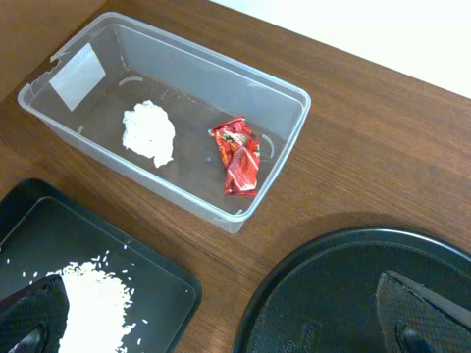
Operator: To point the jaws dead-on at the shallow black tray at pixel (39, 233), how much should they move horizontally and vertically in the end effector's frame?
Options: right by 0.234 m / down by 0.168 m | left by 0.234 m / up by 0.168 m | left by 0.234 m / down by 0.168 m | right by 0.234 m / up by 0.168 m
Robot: left by 0.234 m / down by 0.168 m
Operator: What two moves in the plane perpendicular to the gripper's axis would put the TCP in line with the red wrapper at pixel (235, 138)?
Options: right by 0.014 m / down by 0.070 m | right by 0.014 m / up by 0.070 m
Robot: right by 0.014 m / down by 0.070 m
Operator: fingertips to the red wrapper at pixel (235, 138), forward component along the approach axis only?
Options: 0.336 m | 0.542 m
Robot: 0.336 m
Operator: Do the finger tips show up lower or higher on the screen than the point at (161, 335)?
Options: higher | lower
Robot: higher
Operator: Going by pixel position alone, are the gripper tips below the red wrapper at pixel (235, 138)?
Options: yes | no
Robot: yes
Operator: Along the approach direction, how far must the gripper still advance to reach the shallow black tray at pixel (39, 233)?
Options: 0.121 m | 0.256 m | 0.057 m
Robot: 0.256 m
